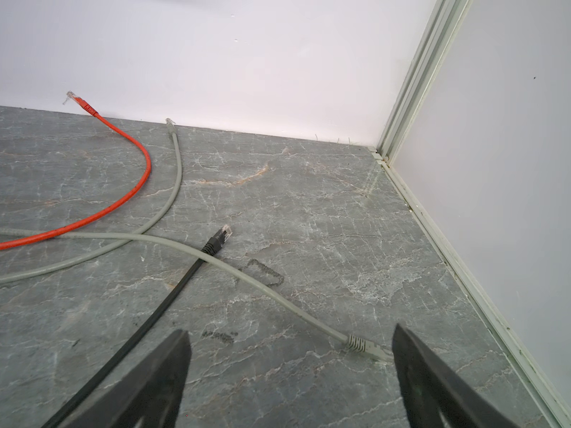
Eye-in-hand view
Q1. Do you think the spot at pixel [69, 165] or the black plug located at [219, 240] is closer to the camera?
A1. Of the two, the spot at pixel [69, 165] and the black plug located at [219, 240], the one nearest the camera is the black plug located at [219, 240].

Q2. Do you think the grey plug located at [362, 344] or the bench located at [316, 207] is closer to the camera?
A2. Of the two, the grey plug located at [362, 344] and the bench located at [316, 207], the one nearest the camera is the grey plug.

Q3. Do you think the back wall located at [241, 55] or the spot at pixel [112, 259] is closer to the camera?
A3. Of the two, the back wall located at [241, 55] and the spot at pixel [112, 259], the one nearest the camera is the spot at pixel [112, 259].

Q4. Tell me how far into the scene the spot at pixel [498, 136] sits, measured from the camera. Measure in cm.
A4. The estimated depth of the spot at pixel [498, 136] from the camera is 31.4 cm.

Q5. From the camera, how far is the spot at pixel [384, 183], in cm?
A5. Relative to the camera, the spot at pixel [384, 183] sits at a depth of 40.7 cm.

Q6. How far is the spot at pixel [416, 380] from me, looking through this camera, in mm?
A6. Measured from the camera, the spot at pixel [416, 380] is 77 mm away.

